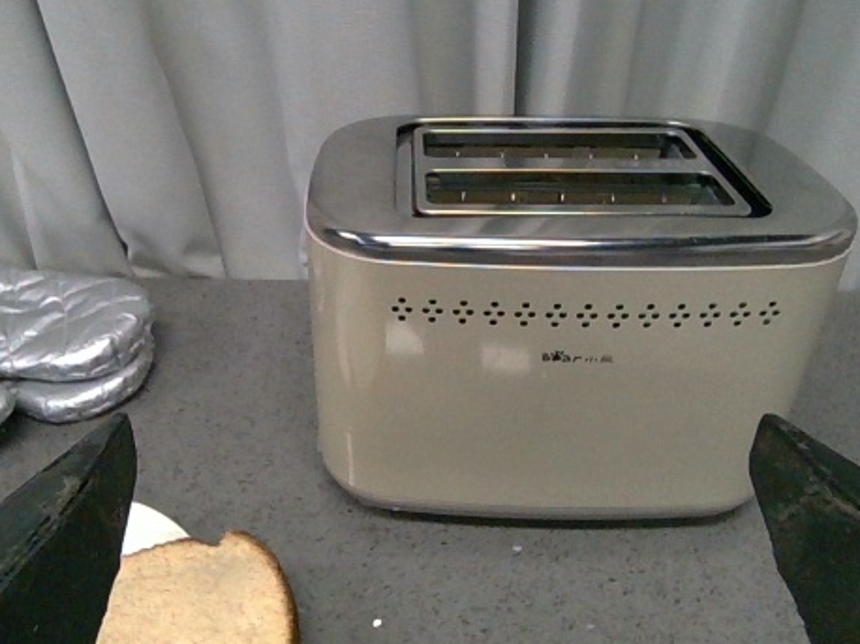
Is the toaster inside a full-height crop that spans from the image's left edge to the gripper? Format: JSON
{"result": "no"}
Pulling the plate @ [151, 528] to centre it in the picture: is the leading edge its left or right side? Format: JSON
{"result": "right"}
